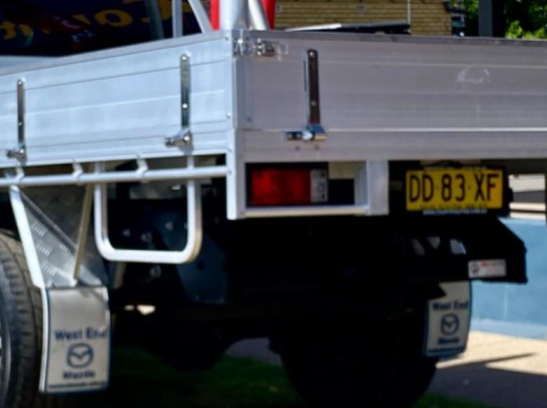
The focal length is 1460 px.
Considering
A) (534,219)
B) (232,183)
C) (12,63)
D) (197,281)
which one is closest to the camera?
(232,183)

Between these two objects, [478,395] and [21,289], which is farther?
[478,395]

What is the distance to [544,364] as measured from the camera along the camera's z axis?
8189mm

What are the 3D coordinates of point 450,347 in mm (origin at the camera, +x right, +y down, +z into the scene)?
(763, 619, 6397)

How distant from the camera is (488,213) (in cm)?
552

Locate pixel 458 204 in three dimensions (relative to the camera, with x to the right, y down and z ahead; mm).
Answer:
(661, 1, 5280)

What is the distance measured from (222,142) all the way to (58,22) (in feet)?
9.25

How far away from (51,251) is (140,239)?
34 cm

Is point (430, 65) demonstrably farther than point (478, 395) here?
No

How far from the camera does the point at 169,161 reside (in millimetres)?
4837

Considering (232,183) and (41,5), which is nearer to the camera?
(232,183)

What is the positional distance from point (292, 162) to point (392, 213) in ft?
2.69

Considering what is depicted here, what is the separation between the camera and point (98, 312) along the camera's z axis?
5381 mm

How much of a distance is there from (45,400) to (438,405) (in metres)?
2.40

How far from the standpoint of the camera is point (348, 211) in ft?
15.6

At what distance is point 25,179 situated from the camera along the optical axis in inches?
212

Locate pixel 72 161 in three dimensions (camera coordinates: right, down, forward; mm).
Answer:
(-708, -149, 5111)

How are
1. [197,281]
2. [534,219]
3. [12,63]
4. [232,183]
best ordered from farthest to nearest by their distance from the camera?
[534,219], [12,63], [197,281], [232,183]

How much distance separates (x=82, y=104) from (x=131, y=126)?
0.30 metres

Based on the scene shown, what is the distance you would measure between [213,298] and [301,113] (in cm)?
100

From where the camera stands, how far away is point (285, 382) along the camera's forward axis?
7.81 m

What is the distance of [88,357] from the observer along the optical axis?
535cm

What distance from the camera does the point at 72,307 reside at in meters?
5.33
